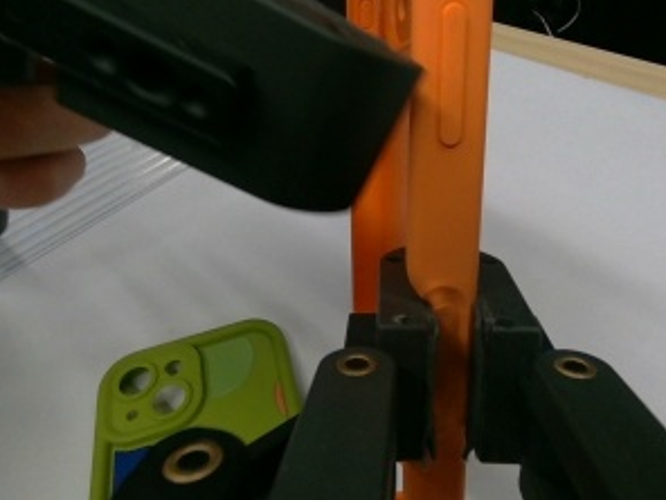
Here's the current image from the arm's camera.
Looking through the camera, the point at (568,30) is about 142 centimetres away.
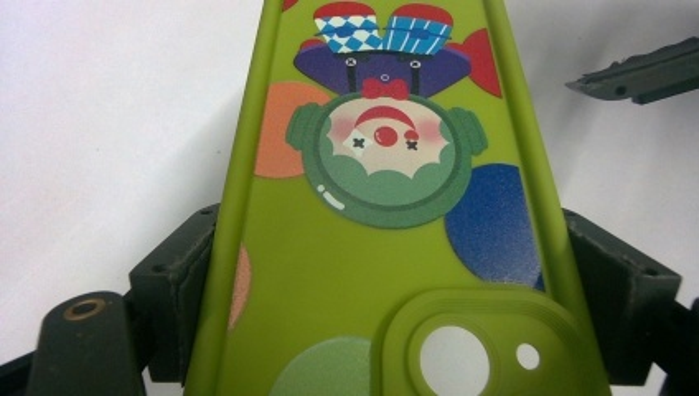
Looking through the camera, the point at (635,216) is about 18 centimetres away.
